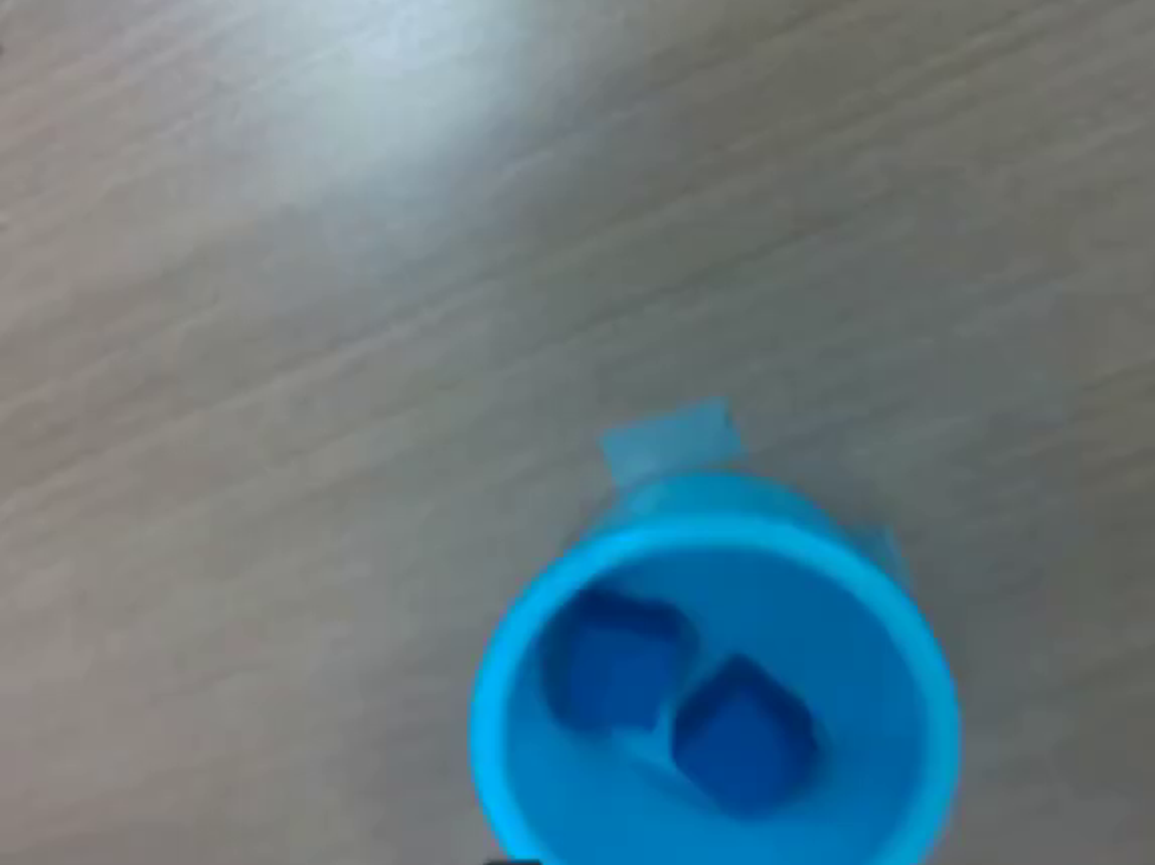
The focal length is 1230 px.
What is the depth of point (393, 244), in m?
0.300
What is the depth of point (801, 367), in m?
0.303
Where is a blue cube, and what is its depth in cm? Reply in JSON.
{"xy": [745, 743], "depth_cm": 29.7}
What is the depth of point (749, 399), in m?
0.306
